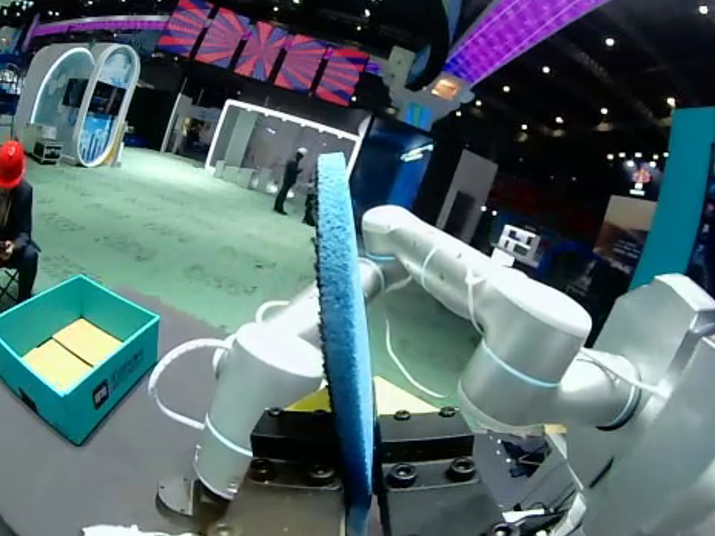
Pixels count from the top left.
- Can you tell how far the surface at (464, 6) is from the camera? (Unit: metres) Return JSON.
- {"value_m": 3.74}
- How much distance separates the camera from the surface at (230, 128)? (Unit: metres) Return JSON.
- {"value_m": 6.65}
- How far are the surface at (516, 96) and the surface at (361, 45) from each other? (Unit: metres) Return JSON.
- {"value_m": 3.57}
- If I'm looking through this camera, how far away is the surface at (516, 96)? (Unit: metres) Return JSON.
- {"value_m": 5.55}
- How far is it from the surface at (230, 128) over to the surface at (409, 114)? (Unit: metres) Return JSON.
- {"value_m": 4.04}
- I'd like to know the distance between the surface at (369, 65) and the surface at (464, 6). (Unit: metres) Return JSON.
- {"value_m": 2.82}
